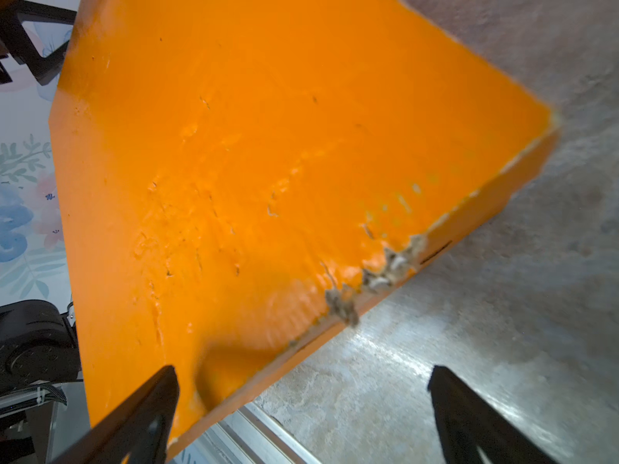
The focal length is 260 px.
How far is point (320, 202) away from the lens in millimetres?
75

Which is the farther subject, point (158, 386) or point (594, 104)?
point (594, 104)

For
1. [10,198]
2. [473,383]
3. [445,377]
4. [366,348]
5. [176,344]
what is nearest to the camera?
[445,377]

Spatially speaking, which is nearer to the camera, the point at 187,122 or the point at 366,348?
the point at 187,122

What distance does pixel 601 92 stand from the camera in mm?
127

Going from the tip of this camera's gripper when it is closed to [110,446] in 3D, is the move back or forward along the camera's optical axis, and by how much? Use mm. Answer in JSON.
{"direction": "back", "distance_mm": 33}

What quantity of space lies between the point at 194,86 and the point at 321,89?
0.255ft

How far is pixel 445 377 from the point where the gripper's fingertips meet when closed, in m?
0.046

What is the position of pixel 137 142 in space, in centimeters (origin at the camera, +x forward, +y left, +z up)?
(15.3, 10.1, 4.9)

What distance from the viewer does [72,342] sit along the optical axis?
318 mm

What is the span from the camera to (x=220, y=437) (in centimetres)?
26.5

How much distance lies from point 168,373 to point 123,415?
18 millimetres

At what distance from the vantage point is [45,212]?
525 millimetres

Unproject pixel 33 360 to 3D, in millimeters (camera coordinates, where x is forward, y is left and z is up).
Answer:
(282, 300, -130)

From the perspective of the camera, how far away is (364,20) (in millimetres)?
71

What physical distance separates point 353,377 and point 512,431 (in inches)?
5.43

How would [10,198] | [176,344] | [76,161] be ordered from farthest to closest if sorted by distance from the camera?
[10,198] > [76,161] > [176,344]

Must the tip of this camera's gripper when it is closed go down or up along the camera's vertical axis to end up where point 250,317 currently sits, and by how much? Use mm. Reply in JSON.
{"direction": "up", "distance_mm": 24}

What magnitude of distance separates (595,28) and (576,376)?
6.31 inches

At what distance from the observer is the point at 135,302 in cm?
13.7

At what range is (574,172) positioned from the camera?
130 mm

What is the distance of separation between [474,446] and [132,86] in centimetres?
23.0

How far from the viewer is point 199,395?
97mm

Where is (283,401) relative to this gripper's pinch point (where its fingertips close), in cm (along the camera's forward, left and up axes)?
(12.9, 2.3, -8.6)

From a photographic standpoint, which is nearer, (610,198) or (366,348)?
(610,198)

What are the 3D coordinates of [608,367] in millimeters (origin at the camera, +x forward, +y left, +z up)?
(119, -138, -58)

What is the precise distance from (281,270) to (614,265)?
15.6 centimetres
